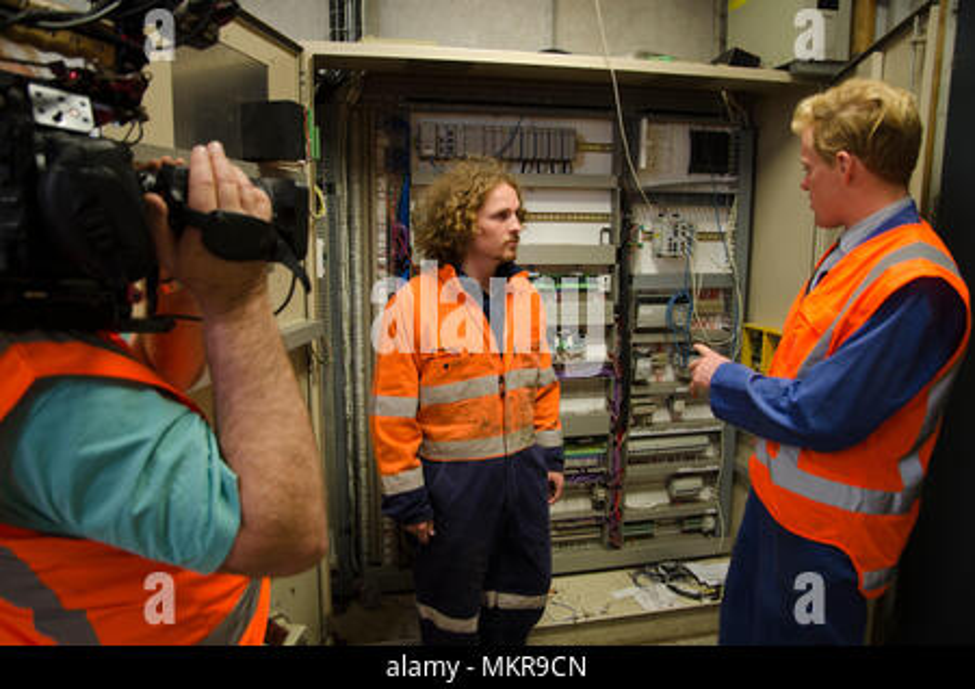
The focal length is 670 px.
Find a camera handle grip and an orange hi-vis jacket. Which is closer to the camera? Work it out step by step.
Camera handle grip: at (243, 239), depth ≈ 81.5 cm
Orange hi-vis jacket: at (458, 382), depth ≈ 170.5 cm
Compare the depths: 81.5 < 170.5
Closer: camera handle grip
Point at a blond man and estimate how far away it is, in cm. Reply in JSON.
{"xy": [471, 414], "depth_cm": 170.8}
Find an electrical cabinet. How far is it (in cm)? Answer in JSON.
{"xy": [583, 261], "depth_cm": 241.3}
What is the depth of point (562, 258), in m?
2.396
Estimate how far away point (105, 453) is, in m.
0.740
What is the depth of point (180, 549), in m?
0.763
